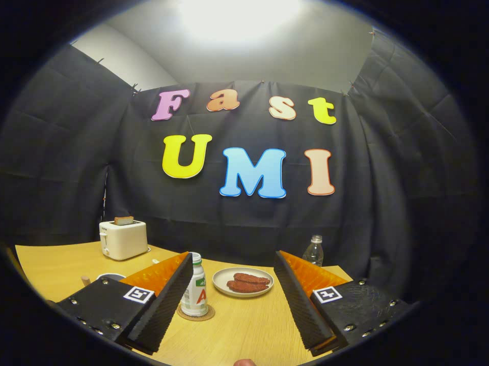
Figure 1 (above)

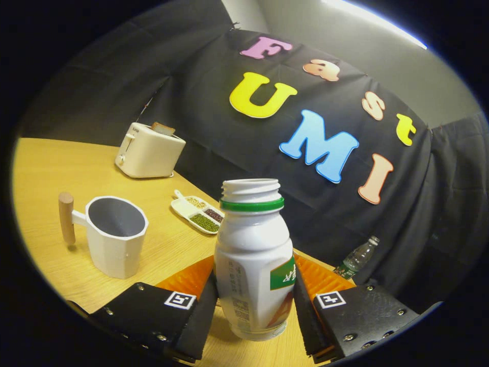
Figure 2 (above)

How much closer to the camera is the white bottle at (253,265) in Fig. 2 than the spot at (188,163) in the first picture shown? 0.855 m
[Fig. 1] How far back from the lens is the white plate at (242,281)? 0.445 m
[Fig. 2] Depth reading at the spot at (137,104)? 0.810 m
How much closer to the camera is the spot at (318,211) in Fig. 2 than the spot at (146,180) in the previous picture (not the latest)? 0.244 m
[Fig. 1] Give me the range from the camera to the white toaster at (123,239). 0.494 m
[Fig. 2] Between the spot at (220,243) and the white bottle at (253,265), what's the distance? 0.027 m
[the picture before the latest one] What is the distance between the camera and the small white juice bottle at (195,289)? 0.243 m
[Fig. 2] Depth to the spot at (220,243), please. 0.098 m
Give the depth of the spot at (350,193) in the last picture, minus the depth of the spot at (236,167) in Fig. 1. -0.207 m
